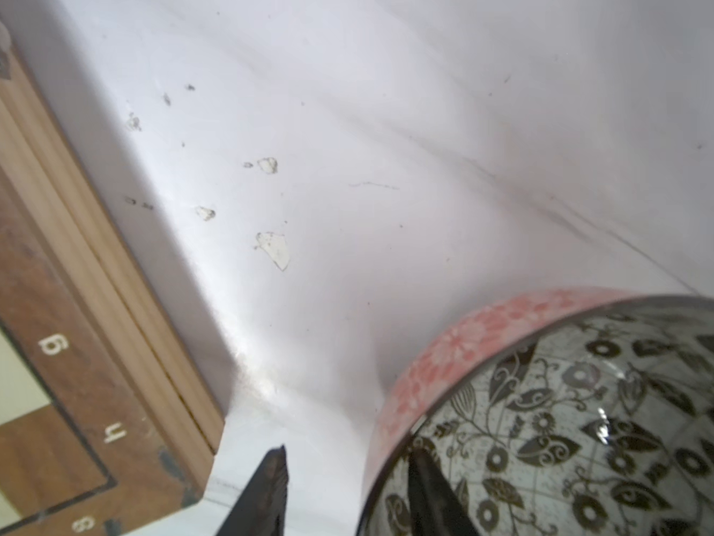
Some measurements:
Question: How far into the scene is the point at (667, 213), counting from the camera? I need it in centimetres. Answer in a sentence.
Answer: The range from the camera to the point at (667, 213) is 13.3 cm.

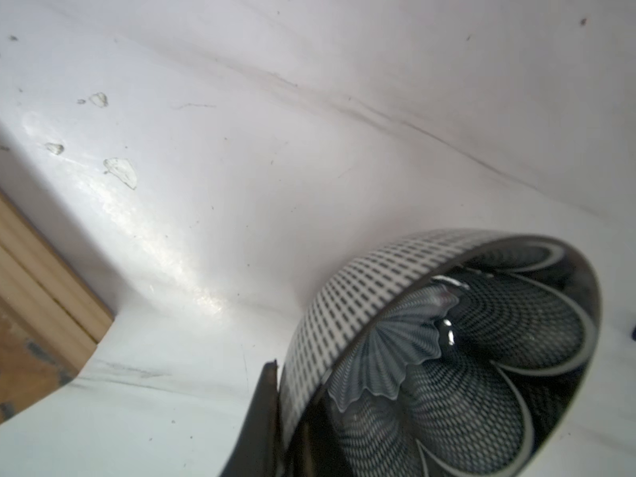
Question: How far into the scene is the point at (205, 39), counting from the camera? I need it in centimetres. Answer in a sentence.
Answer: The range from the camera to the point at (205, 39) is 8.8 cm.

